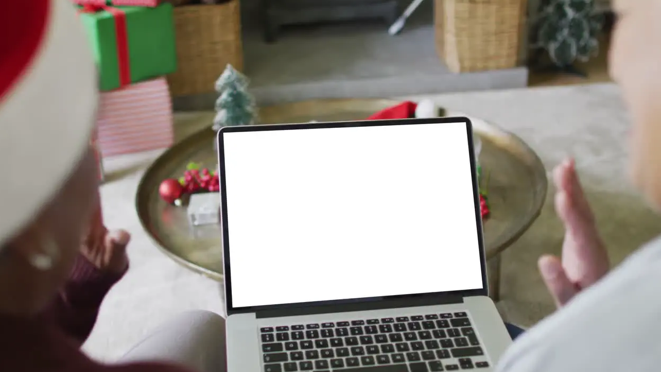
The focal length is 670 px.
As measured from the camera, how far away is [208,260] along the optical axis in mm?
1397

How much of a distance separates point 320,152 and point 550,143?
1774 mm

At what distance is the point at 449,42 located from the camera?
3.10 m

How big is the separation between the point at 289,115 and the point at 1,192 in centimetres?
169

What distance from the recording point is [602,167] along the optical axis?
2.40 meters

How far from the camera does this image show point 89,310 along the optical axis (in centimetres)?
96

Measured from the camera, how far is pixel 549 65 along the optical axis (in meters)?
3.32

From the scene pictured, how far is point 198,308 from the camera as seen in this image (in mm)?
1773

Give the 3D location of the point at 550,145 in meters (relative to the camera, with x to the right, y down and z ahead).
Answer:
(0.85, -0.16, 2.57)

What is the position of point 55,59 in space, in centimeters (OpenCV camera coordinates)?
(-15, -7, 37)

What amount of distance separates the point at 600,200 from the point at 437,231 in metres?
1.39

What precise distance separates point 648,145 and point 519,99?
269cm

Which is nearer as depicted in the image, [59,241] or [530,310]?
[59,241]

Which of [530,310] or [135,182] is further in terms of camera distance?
[135,182]

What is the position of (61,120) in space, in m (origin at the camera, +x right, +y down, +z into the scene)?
(-0.15, -0.04, 0.37)

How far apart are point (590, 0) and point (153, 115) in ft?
6.48

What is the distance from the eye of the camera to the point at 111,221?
7.04 ft

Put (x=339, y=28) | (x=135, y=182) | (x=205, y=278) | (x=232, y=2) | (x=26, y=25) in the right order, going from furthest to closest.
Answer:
(x=339, y=28) → (x=232, y=2) → (x=135, y=182) → (x=205, y=278) → (x=26, y=25)

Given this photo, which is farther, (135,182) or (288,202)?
(135,182)

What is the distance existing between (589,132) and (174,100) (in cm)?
177

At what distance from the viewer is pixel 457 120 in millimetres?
1049

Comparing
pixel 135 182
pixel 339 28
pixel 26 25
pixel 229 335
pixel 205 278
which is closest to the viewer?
pixel 26 25

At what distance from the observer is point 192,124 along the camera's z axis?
2.88 m
